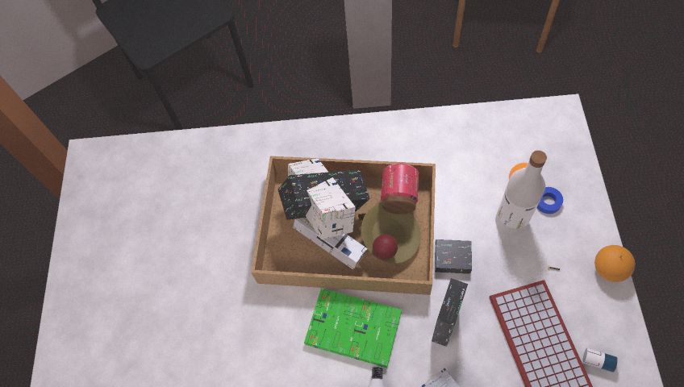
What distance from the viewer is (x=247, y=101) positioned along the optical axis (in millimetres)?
2843

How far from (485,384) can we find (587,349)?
8.90 inches

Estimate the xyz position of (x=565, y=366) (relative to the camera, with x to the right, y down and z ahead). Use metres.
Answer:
(0.468, 0.363, 1.311)

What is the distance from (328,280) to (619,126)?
181.7 centimetres

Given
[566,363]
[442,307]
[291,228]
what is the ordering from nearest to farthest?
[442,307] < [566,363] < [291,228]

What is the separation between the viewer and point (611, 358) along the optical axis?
51.11 inches

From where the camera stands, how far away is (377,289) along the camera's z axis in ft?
4.633

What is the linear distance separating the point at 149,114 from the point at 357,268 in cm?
174.5

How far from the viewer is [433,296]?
1415mm

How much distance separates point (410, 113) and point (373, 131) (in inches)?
4.37

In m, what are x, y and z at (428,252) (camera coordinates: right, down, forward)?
(0.202, 0.138, 1.458)

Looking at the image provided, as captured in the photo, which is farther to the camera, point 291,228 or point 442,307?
point 291,228

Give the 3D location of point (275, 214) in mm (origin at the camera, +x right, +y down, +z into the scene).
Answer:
(-163, 50, 1531)

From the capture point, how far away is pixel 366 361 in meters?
1.352

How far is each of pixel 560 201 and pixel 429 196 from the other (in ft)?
1.012

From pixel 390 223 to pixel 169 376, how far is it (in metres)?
0.601

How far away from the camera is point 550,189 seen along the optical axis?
1.495 m

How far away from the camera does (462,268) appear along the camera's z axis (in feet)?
4.631

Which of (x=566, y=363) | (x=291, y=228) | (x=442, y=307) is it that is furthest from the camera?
(x=291, y=228)

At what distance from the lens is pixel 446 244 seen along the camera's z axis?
143.9cm

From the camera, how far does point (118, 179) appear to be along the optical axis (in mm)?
1607

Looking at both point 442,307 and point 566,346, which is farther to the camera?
point 566,346

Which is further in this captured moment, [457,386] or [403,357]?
[403,357]
